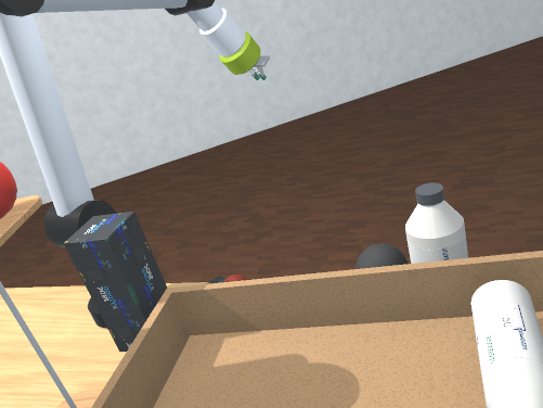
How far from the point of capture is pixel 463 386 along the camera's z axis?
0.520 meters

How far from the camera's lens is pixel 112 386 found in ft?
1.804

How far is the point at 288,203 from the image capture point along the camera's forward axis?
8.481ft

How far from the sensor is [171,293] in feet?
2.257

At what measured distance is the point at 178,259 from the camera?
2.367 metres

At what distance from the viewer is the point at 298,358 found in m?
0.620

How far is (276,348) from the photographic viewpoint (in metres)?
0.646

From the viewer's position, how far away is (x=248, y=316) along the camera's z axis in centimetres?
67.9

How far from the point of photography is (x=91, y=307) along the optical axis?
0.790 metres
